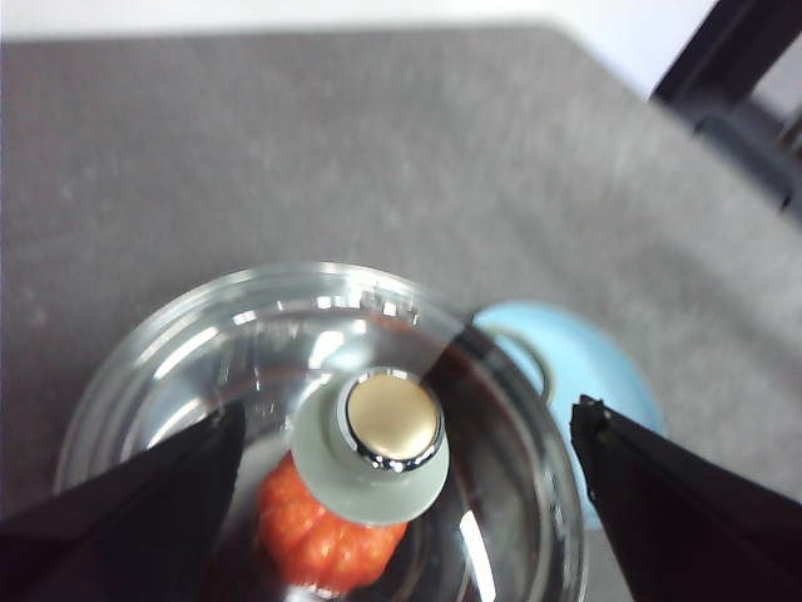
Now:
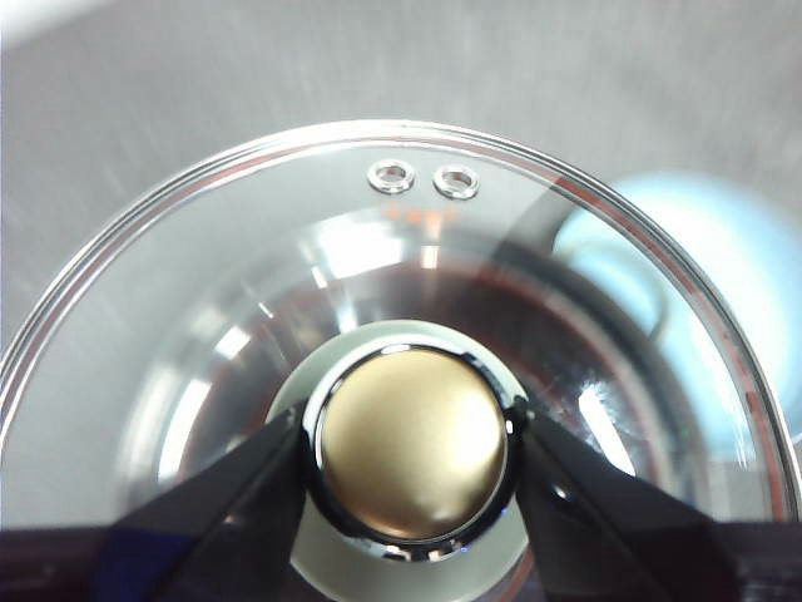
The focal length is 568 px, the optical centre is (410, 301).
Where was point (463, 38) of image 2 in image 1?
[400, 163]
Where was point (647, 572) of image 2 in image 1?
on the gripper
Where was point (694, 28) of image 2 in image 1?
[573, 203]
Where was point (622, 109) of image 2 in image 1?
[516, 249]
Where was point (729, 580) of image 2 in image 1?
on the gripper
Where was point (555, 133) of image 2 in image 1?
[464, 255]
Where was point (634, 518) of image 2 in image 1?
on the gripper
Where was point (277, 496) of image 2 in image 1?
on the gripper
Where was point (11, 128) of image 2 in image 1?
out of view
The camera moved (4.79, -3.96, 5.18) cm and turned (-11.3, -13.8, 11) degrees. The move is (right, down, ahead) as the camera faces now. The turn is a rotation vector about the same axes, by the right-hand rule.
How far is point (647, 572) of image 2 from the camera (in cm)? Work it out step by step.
Match in image 1: it moves with the camera, so can't triangulate
Depth by eye ≈ 6.8 cm
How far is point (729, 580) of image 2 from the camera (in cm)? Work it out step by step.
Match in image 1: it moves with the camera, so can't triangulate
Depth by eye ≈ 5.3 cm
